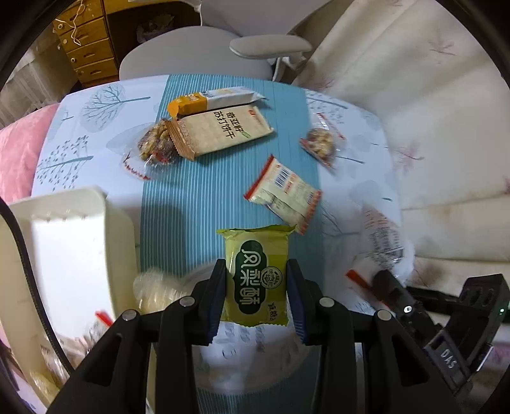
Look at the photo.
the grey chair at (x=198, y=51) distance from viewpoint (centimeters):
45.1
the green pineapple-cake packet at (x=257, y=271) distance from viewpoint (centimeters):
11.3
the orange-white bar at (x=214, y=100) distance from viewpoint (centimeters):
20.5
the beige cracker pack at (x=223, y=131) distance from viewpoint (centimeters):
21.2
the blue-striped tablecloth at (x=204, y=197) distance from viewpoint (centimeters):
21.6
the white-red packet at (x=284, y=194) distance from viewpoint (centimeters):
22.7
